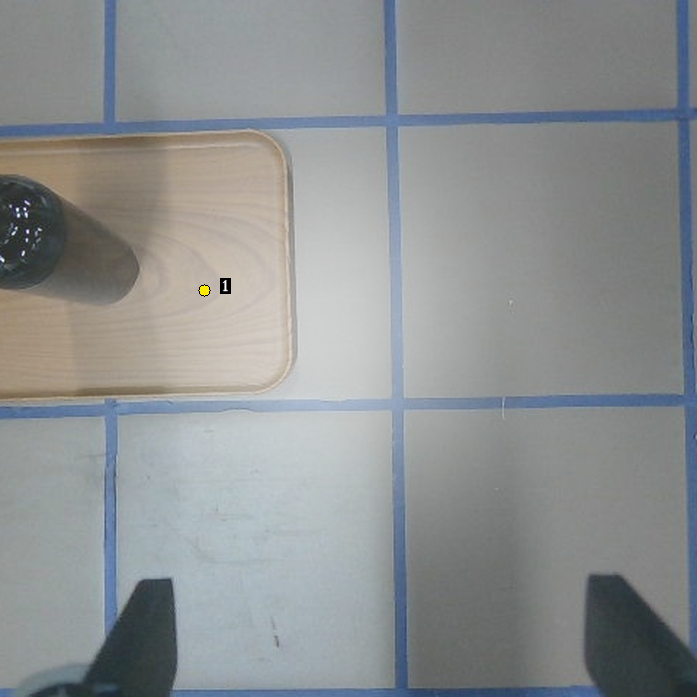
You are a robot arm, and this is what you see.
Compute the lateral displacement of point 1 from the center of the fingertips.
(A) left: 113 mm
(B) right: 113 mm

A

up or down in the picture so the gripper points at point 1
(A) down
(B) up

B

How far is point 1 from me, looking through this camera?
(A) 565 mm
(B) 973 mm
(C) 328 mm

A

